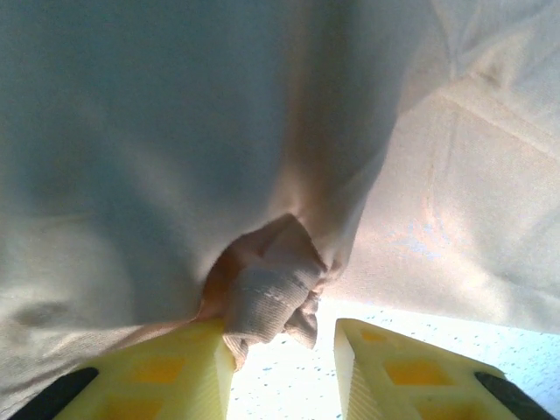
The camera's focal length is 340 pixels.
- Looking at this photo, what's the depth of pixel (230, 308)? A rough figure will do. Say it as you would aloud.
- Ten centimetres.
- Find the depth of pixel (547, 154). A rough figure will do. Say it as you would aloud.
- Twelve centimetres.
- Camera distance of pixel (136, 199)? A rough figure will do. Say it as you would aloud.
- Nine centimetres.
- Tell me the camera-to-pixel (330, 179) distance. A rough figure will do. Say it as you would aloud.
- Ten centimetres.
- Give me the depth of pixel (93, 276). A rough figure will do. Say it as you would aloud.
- Ten centimetres.
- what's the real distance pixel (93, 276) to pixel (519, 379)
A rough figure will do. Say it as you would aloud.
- Thirty-two centimetres.
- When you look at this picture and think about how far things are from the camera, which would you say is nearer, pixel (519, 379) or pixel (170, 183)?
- Pixel (170, 183).
